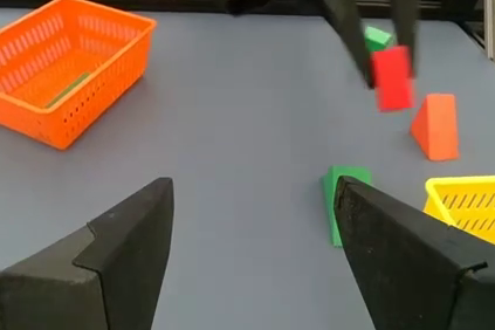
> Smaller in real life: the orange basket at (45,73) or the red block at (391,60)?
the red block
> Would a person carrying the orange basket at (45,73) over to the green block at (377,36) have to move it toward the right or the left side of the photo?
right
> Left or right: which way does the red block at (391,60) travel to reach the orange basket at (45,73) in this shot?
left
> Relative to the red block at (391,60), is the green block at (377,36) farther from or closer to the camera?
farther
